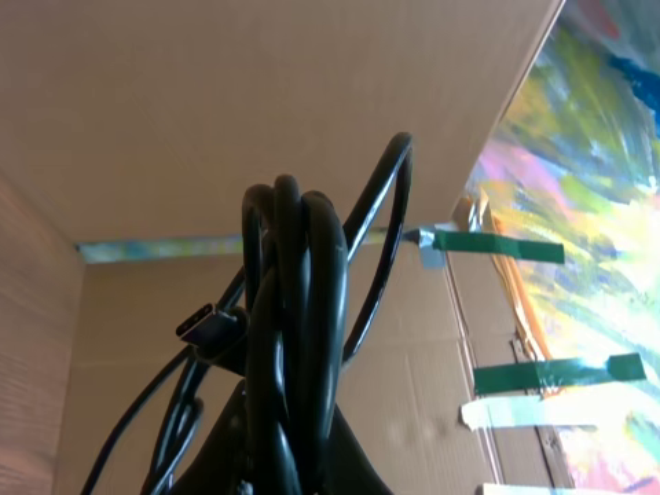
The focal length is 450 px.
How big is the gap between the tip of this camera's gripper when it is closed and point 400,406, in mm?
757

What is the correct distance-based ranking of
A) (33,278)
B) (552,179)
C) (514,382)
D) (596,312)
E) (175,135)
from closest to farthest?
1. (175,135)
2. (33,278)
3. (514,382)
4. (596,312)
5. (552,179)

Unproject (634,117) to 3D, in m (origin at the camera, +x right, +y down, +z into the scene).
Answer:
(0.740, -0.318, 1.148)

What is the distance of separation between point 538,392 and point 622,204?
1.599ft

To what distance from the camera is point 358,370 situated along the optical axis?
0.823 meters

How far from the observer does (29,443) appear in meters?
0.649

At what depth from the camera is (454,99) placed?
606mm

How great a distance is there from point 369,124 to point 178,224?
0.404 meters

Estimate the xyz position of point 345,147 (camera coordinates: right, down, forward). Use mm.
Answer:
(22, -148, 668)

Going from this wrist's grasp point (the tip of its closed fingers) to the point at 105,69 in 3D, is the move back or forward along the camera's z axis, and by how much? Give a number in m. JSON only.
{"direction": "forward", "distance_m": 0.406}

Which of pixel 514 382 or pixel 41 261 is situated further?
pixel 514 382

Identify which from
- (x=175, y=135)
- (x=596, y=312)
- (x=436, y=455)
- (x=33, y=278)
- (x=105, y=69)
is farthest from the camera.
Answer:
(x=596, y=312)

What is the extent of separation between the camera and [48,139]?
585 mm

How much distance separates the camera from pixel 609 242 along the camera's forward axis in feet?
3.220

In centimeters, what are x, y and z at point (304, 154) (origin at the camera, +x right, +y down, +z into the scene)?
(-4.0, -13.9, 67.1)

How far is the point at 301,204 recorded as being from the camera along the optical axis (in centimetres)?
8.8

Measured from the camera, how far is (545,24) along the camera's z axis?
524mm

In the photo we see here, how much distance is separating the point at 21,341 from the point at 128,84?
43.4 cm

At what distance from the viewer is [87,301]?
2.796 feet

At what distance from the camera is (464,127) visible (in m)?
0.653

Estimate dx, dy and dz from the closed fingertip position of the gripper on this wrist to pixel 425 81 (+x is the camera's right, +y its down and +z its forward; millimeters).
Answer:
(128, -243, 479)

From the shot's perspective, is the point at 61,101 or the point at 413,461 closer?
the point at 61,101

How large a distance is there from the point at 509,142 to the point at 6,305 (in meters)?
1.077

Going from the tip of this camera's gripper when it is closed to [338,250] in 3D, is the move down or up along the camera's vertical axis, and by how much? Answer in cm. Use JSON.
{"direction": "up", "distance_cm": 3.3}

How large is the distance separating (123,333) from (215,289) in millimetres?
193

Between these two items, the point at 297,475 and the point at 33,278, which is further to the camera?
the point at 33,278

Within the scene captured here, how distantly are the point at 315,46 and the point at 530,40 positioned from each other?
0.252m
